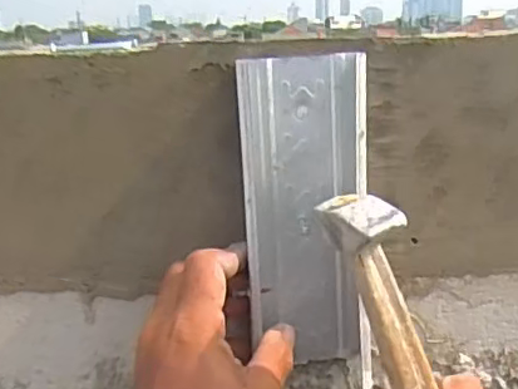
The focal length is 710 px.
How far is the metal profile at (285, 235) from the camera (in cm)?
44.2
